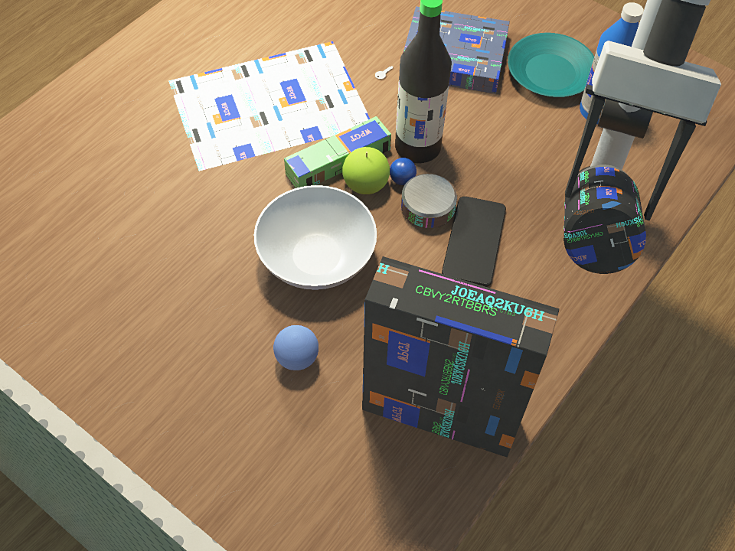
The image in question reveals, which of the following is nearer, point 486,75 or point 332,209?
point 332,209

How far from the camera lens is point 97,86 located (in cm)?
155.6

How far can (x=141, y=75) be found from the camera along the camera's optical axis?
1571 millimetres

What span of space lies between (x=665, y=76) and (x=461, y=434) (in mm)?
523

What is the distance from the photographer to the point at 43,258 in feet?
4.480

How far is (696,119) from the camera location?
0.936 meters

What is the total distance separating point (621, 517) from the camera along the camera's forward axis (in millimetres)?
1939

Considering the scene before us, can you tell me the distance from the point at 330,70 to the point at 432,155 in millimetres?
261

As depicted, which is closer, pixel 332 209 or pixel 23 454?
pixel 23 454

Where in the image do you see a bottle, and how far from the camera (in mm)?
[423, 89], 1333 mm

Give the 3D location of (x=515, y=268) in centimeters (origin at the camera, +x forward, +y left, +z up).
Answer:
(136.8, -22.2, 1.0)

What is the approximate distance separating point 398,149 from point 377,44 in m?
0.256

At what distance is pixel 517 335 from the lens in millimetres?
974

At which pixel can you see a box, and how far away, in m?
(334, 153), 1.432 m

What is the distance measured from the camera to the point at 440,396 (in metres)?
1.126

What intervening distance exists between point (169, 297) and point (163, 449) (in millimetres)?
236

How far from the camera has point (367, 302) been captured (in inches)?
39.28

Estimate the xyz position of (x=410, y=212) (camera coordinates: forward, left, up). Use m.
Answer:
(1.386, -0.066, 0.096)

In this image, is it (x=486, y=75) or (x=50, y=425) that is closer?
(x=50, y=425)
